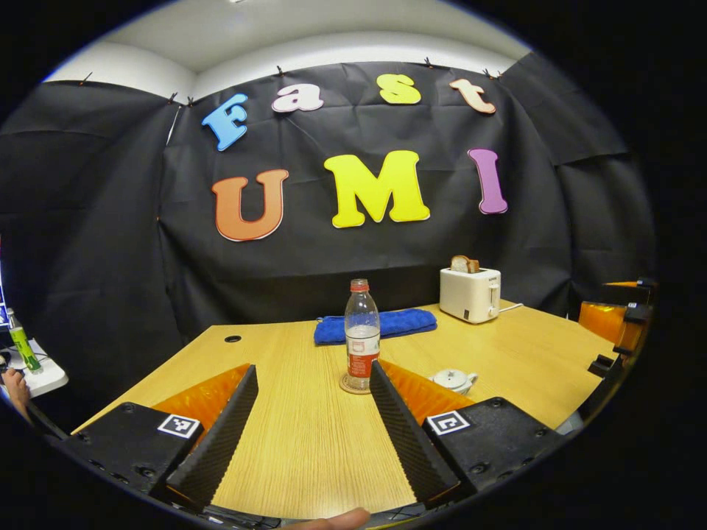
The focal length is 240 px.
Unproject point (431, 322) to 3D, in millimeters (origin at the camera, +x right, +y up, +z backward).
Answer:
(218, -177, -600)

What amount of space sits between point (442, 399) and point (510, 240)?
0.92 meters

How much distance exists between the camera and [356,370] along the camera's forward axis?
1.159 feet

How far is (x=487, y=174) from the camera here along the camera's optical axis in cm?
71.8

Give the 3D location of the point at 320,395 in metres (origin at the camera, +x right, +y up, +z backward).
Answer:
(-0.046, -0.248, -0.331)

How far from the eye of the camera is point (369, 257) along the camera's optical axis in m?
0.76

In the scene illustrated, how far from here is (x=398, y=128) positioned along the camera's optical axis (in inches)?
29.54

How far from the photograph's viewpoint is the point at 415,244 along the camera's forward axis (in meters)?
0.77

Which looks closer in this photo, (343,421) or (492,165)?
(343,421)

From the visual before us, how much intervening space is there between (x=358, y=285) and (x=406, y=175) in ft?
1.93

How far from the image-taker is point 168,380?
306mm

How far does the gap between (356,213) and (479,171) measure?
20.42 inches

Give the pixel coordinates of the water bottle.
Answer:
(361, 327)

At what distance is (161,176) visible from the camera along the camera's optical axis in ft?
2.08

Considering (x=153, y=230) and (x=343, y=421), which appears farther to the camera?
(x=153, y=230)

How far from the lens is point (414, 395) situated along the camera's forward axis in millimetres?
103

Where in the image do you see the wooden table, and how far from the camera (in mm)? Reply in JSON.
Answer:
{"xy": [303, 442], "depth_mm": 213}

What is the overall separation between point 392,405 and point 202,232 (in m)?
0.84

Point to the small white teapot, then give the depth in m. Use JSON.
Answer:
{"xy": [453, 379], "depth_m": 0.268}

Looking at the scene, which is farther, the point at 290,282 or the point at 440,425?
the point at 290,282
